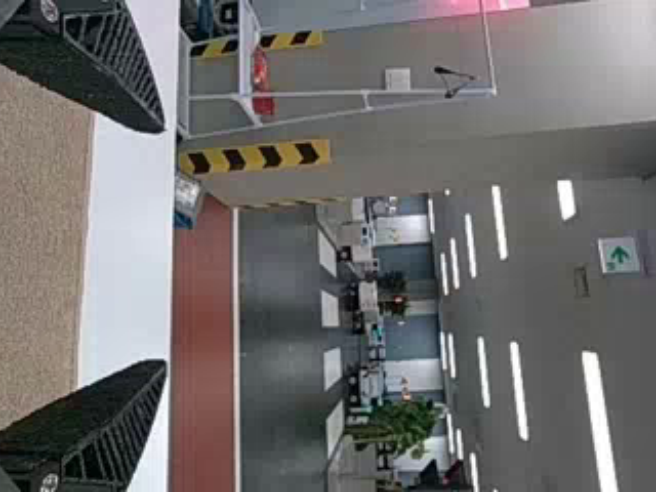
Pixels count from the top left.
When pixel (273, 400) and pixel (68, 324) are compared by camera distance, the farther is pixel (273, 400).
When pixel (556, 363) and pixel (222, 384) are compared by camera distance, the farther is pixel (556, 363).
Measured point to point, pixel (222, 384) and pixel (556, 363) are 3.51m apart.
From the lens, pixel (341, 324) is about 8.71m away.
